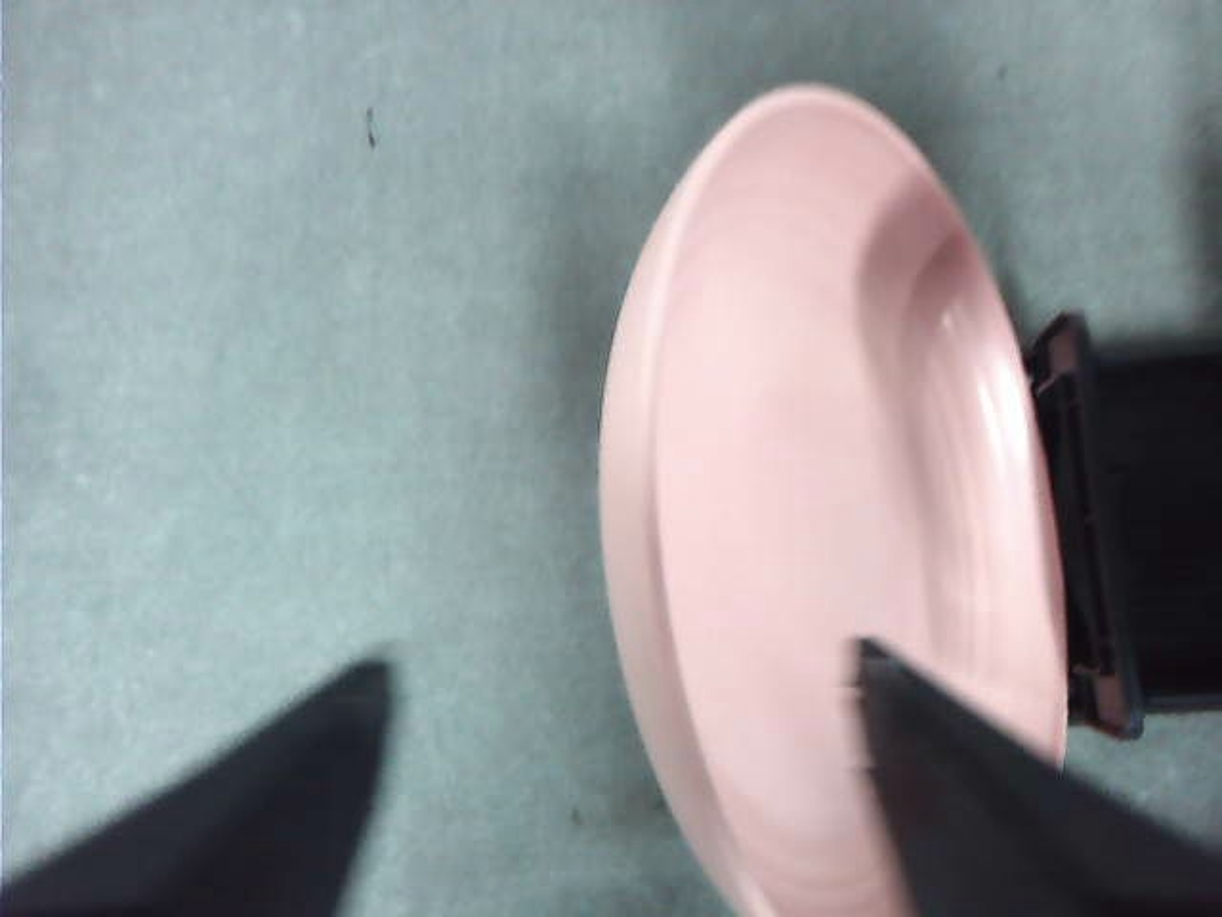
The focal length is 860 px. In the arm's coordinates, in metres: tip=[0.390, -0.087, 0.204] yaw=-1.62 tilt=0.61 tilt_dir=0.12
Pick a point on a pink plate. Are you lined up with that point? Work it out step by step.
Pink plate: at (821, 469)
Going straight down, the gripper lands at: (642, 668)
Error right in the picture ≈ 0.040 m
Error up in the picture ≈ 0.054 m
Picture right, in the arm's axes = (cos(yaw), sin(yaw)) = (cos(-1.62), sin(-1.62)) = (-0.049, -0.999)
Picture up, in the arm's axes = (-sin(yaw), cos(yaw)) = (0.999, -0.049)
Move = error right × picture right + error up × picture up = 0.040 × (-0.049, -0.999) + 0.054 × (0.999, -0.049) = (0.052, -0.043) m
Target = tip + move = (0.390, -0.087) + (0.052, -0.043) = (0.442, -0.130) m
Length of the move = √(0.052² + (-0.043)²) = 0.067 m
Lined up (within 0.02 m)? 0.067 ≥ 0.02, so no
